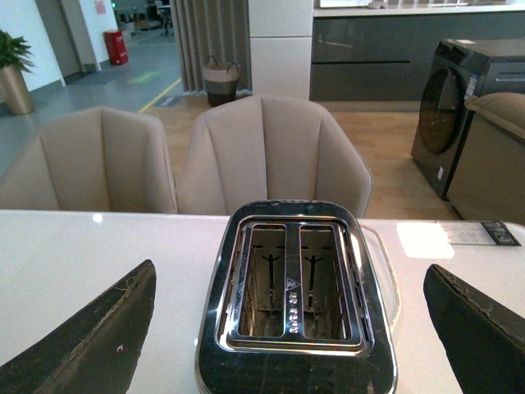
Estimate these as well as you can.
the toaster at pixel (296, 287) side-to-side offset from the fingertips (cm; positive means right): 2.2
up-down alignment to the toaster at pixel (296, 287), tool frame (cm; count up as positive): -14.6
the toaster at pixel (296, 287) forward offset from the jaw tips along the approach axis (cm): 14.1
